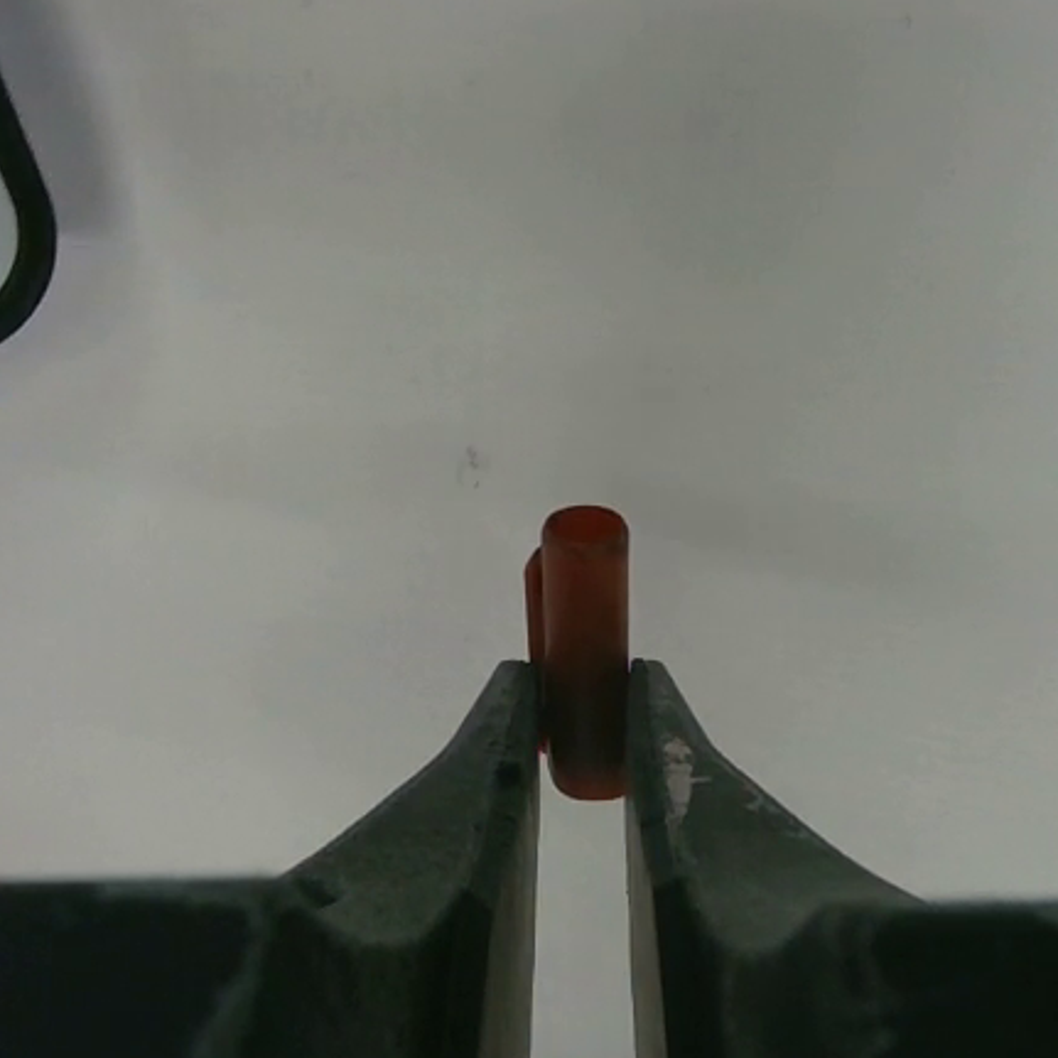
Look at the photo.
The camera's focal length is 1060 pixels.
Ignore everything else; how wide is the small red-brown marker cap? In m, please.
0.013

